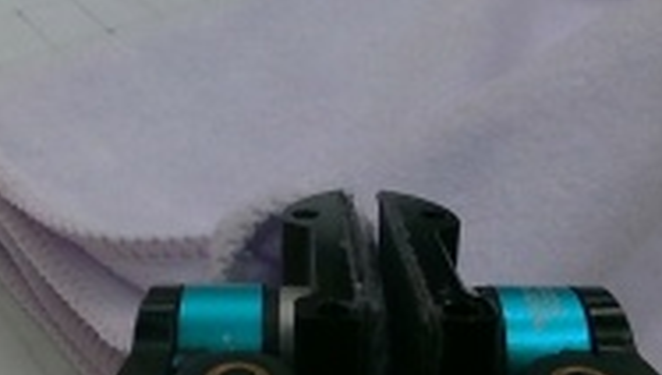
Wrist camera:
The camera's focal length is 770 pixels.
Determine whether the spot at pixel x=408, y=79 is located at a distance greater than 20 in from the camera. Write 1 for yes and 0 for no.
0
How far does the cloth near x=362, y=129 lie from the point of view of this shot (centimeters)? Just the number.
21
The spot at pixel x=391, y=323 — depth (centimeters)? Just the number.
9
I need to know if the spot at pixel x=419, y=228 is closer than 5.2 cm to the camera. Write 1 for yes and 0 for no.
0
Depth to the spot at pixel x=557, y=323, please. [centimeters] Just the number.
8
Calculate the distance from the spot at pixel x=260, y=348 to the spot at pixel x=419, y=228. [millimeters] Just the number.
25
